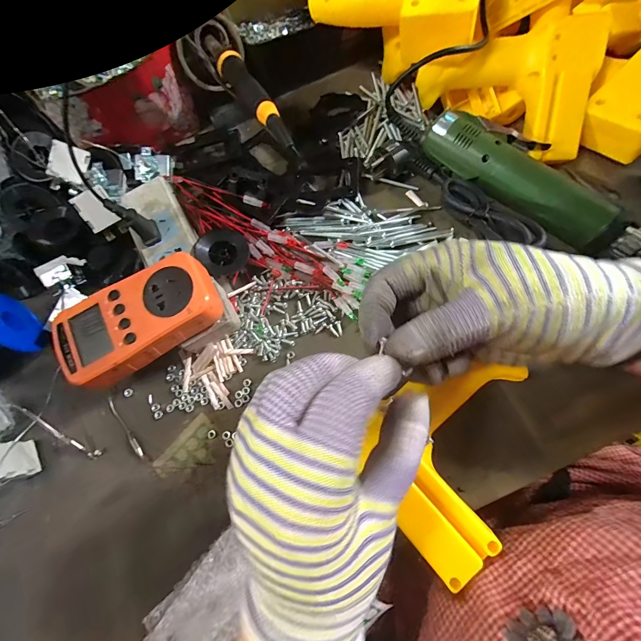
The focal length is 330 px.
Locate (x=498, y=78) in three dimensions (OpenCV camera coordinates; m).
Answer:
(0.167, -0.227, 0.311)

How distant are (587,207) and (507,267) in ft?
0.595

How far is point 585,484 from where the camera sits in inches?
12.12

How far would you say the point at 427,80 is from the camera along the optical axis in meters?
0.312

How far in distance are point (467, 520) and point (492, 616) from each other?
0.055 m

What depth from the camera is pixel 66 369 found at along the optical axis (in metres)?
0.252

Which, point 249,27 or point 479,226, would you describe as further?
point 249,27

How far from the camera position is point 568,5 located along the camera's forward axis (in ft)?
1.003

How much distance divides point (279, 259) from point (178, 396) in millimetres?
160

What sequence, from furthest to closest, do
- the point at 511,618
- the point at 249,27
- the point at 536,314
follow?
the point at 249,27 → the point at 511,618 → the point at 536,314

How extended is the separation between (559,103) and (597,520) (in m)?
0.335

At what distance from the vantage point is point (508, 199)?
0.983 ft

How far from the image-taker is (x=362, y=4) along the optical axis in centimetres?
29.8

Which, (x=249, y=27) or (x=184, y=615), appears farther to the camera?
(x=249, y=27)

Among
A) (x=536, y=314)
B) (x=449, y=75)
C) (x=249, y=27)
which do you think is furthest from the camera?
(x=249, y=27)

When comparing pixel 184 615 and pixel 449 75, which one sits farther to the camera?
pixel 449 75

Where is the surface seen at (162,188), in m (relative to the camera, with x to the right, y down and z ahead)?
(-0.159, -0.133, 0.330)

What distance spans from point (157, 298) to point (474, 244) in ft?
0.755

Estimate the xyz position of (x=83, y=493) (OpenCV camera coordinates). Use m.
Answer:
(-0.213, 0.155, 0.290)

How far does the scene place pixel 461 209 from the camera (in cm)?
29.0

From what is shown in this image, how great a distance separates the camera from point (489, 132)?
296mm

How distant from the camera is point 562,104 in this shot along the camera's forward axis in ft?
0.970

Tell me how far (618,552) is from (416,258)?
200mm
